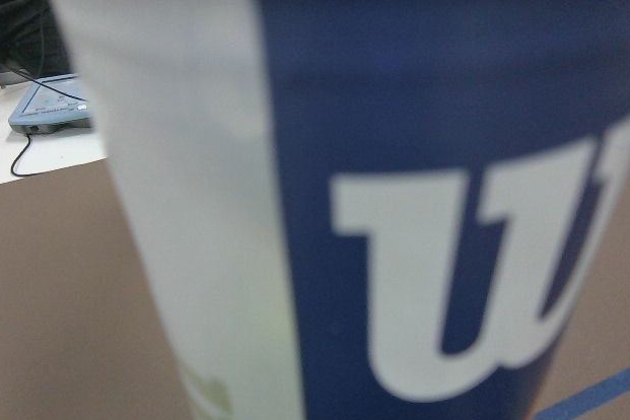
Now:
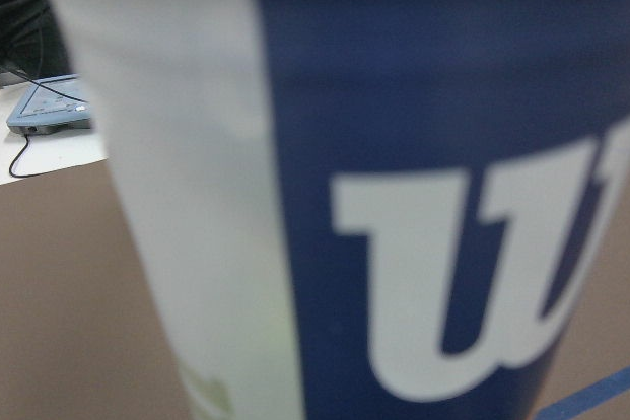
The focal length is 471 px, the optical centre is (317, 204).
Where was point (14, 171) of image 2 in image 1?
[16, 171]
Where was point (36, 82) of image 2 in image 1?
[37, 81]
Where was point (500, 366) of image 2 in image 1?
[499, 367]
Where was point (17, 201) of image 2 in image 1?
[18, 200]
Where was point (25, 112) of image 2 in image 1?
[27, 111]
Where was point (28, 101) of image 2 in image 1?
[30, 101]
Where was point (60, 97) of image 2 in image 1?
[61, 96]
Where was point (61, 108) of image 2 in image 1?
[62, 107]
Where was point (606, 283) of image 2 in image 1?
[609, 282]
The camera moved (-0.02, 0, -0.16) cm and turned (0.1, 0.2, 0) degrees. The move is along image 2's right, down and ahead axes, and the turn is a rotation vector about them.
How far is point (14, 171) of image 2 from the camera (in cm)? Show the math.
Match in image 1: (16, 171)
Lens distortion: small
Without the rotation = (16, 171) rotated by (-0.1, -0.2, 0) degrees = (14, 172)
Shift in y = 172 - 171 = 1 px, too small to triangulate
Depth by eye ≈ 71.1 cm
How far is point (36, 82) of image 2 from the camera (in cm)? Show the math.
Match in image 1: (37, 81)
Lens distortion: small
Without the rotation = (37, 81) rotated by (-0.1, -0.2, 0) degrees = (35, 82)
Shift in x = 35 - 36 = -1 px, too small to triangulate
Depth by eye ≈ 94.5 cm
